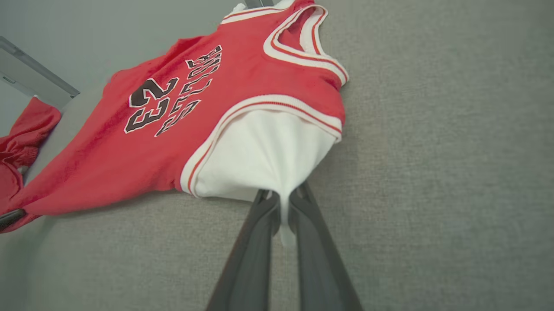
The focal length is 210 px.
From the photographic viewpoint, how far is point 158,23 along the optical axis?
2.227 feet

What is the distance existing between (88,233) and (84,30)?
0.871 m

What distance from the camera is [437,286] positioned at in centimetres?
10.7

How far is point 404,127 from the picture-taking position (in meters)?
0.152

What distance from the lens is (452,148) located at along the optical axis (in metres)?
0.134

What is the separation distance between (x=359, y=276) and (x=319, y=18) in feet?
0.920

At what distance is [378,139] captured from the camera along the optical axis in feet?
0.505

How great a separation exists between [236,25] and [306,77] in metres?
0.218

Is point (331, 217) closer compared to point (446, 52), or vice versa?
point (331, 217)

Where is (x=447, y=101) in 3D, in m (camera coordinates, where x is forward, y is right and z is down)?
(0.151, 0.123, -0.038)

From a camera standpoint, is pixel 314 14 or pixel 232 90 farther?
pixel 314 14

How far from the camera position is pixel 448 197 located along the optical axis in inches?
4.84

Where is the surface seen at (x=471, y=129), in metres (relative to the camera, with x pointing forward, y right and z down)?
(0.136, 0.128, -0.016)

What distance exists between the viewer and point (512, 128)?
12.8 cm

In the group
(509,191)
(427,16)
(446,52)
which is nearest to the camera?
(509,191)

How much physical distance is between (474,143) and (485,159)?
12 mm

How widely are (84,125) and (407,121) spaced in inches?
17.83

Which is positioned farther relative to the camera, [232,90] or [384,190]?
[232,90]

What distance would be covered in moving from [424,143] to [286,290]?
131mm

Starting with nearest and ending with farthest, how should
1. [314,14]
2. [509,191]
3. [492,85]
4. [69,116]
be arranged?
[509,191]
[492,85]
[314,14]
[69,116]

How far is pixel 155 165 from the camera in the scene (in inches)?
7.64

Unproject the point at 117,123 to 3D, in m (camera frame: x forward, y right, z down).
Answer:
(0.304, -0.230, -0.044)

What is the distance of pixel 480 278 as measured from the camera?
4.02 inches
